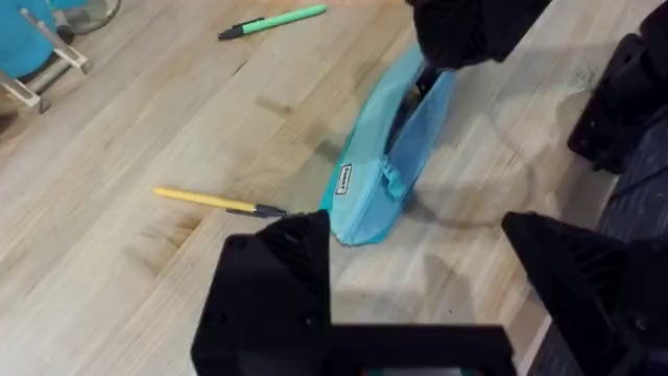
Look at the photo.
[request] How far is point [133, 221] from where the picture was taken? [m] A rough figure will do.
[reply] approx. 0.41 meters
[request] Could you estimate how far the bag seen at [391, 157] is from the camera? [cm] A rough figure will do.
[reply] approx. 35 centimeters
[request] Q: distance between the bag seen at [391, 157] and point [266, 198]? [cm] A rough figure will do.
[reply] approx. 15 centimeters
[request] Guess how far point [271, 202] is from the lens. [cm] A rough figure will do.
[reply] approx. 42 centimeters
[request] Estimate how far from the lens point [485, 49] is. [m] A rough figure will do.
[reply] approx. 0.27 meters
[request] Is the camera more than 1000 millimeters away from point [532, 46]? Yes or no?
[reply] no
